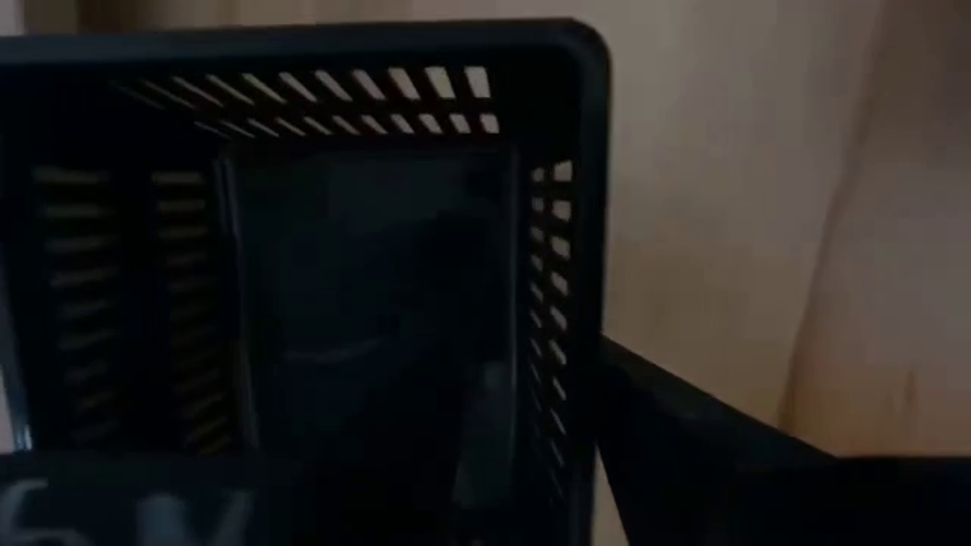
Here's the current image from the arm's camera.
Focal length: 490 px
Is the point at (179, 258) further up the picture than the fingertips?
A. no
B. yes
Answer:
B
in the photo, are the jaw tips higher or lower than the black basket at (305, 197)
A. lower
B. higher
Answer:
A
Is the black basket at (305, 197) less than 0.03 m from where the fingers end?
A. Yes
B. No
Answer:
B
